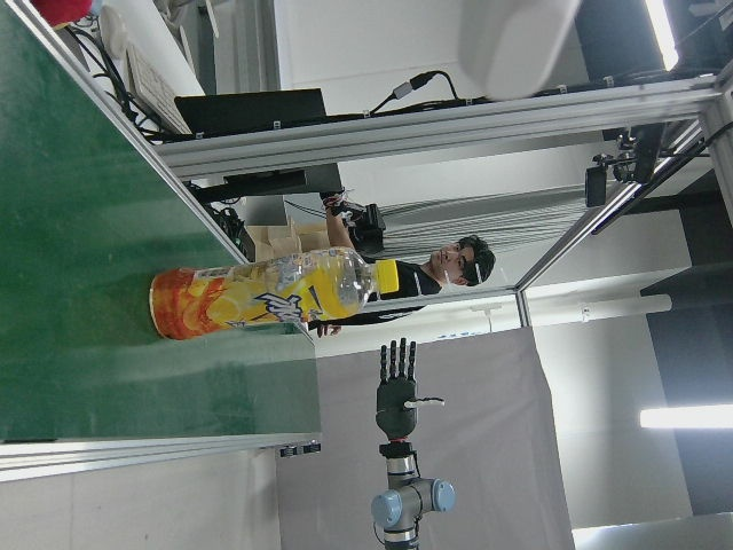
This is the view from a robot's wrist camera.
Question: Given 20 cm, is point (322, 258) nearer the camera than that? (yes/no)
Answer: No.

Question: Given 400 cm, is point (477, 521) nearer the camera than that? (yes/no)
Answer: Yes.

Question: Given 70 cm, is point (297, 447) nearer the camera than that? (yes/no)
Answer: No.

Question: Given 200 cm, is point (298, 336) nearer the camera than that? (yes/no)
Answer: Yes.

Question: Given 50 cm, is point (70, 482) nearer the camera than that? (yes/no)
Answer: No.

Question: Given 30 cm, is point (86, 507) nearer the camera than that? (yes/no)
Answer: No.

